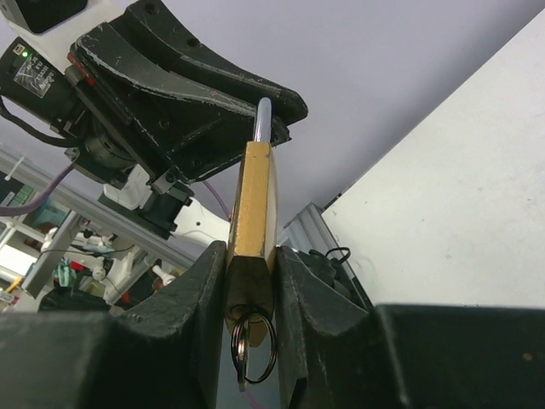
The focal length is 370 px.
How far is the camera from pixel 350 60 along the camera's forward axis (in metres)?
0.710

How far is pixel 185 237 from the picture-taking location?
57.0 centimetres

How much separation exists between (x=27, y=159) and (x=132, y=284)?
84.1 centimetres

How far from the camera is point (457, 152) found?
2.137 feet

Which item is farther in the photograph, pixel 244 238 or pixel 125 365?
pixel 244 238

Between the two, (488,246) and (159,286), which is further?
(159,286)

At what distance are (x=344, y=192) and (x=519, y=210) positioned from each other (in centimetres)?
38.9

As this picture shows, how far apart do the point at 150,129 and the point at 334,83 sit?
0.583 m

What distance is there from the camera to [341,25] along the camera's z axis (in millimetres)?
672

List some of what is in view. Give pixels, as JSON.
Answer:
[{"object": "thin metal key ring", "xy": [253, 341]}]

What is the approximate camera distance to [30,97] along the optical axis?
251 mm

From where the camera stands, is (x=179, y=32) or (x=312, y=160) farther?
(x=312, y=160)

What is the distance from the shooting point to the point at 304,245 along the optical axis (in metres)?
0.807

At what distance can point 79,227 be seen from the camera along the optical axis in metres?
0.965

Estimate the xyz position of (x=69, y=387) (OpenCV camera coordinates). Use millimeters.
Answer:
(-18, 16, 31)

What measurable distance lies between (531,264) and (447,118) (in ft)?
1.113

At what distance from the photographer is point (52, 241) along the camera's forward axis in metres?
0.875

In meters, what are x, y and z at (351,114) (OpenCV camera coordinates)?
(0.162, -0.185, 0.769)
